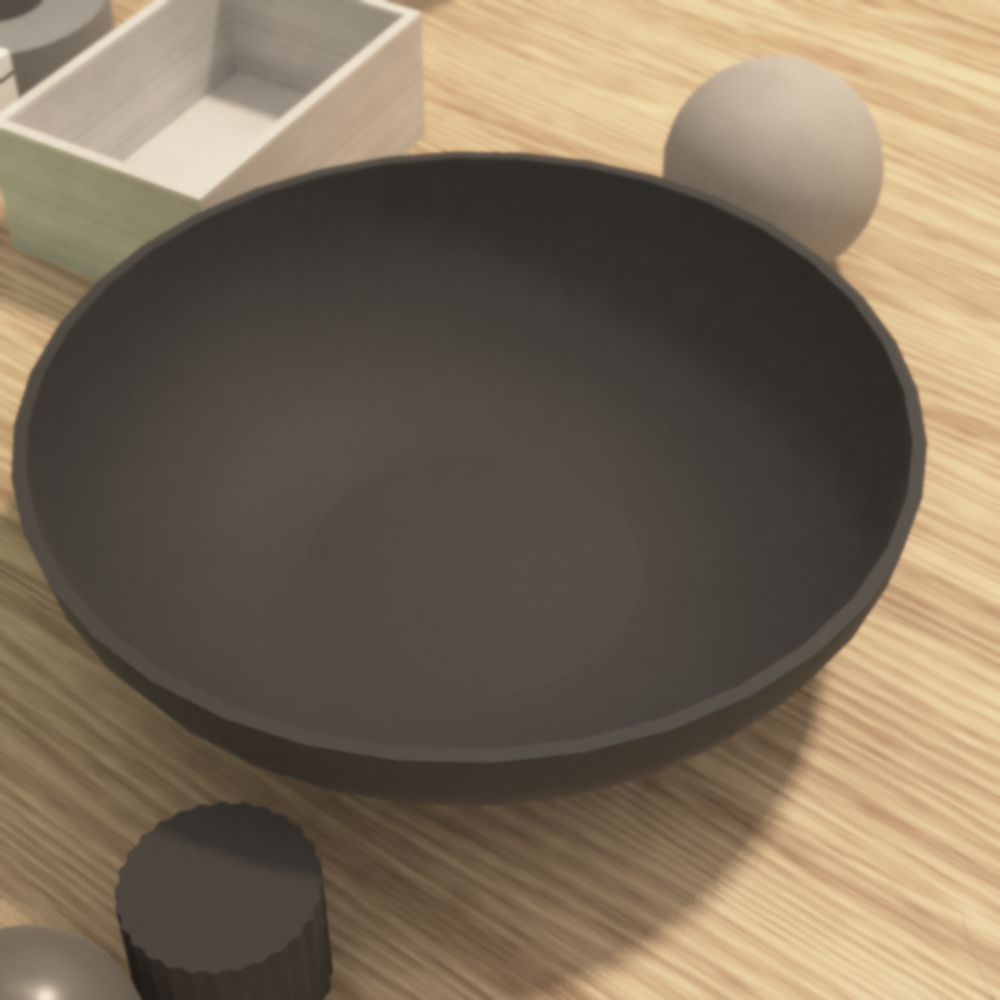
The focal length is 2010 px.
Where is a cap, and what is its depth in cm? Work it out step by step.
Position in the image: (225, 908)
Edge pixels: (116, 900), (325, 900)
Apparent size = 325 − 116 = 209 px
Physical size ≈ 3.7 cm
Distance from the camera = focal length × physical size ÷ apparent size = 2010 × 3.7 ÷ 209 = 35.6 cm
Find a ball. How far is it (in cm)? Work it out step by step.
Position in the image: (782, 149)
Edge pixels: (690, 95), (880, 193)
Apparent size = √((880 − 690)² + (193 − 95)²) = 214 px
Physical size ≈ 5.4 cm
Distance from the camera = focal length × physical size ÷ apparent size = 2010 × 5.4 ÷ 214 = 50.7 cm
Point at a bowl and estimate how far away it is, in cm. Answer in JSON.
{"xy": [469, 473], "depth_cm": 47.1}
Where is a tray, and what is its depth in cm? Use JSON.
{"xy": [201, 116], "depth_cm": 58.3}
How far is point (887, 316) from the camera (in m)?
0.520
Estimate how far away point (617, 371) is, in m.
0.483
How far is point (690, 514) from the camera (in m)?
0.459
